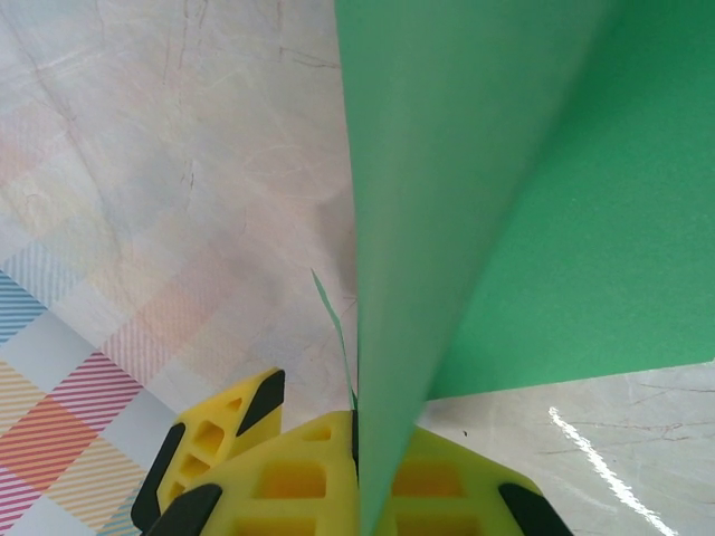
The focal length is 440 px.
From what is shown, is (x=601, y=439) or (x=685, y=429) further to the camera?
(x=601, y=439)

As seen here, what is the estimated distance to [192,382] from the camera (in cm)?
41.7

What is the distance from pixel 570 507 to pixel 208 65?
0.230m

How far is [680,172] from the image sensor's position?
8.2cm

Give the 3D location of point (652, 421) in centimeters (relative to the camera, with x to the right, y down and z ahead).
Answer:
(9.2, 4.6, 13.2)

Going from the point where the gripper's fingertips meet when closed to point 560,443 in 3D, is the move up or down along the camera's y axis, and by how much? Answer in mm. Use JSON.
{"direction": "down", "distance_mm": 32}

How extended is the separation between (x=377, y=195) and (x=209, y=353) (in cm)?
24.7

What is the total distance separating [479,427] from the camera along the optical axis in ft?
0.623

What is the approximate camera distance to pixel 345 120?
114 mm

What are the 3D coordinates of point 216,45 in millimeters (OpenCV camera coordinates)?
(-37, -62, 119)

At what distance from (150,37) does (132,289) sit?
0.226 metres

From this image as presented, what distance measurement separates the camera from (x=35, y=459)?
55.7 centimetres

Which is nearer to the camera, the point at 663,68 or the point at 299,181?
the point at 663,68

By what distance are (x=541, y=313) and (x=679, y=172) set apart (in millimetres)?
51

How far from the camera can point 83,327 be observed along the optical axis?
52.2cm

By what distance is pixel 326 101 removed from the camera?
0.114m

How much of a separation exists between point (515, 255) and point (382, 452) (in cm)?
6.4

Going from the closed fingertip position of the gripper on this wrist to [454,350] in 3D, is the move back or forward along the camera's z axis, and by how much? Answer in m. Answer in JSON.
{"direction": "forward", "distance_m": 0.059}

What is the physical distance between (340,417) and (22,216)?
358 millimetres

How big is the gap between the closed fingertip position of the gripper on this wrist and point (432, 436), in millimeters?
21

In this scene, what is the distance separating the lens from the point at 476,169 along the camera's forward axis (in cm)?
10.0

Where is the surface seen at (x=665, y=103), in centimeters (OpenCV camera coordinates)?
(5.4, -2.9, 7.5)

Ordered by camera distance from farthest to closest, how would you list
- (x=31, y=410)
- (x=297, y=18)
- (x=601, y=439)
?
(x=31, y=410), (x=601, y=439), (x=297, y=18)

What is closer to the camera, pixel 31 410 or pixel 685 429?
pixel 685 429

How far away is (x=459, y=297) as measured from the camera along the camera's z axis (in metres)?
0.130

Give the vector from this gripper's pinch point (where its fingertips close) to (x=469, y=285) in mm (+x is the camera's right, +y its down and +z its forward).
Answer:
(32, -31, 34)

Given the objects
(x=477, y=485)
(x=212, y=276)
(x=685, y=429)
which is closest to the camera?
(x=477, y=485)
